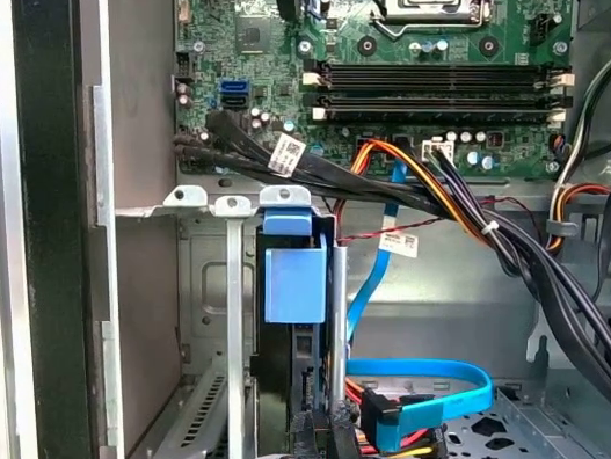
The spot at pixel x=562, y=128 sits 29.4 centimetres from the camera.
Of the pair the disk near x=295, y=357 and the spot at pixel x=27, y=284, the one farther out is the disk near x=295, y=357.
The distance from the camera to the spot at pixel x=160, y=308 is 27.0 centimetres.
Looking at the spot at pixel x=161, y=431 and the spot at pixel x=95, y=186, the camera sits closer to the spot at pixel x=95, y=186.
Looking at the spot at pixel x=108, y=235 and the spot at pixel x=152, y=384, the camera sits closer to the spot at pixel x=108, y=235.
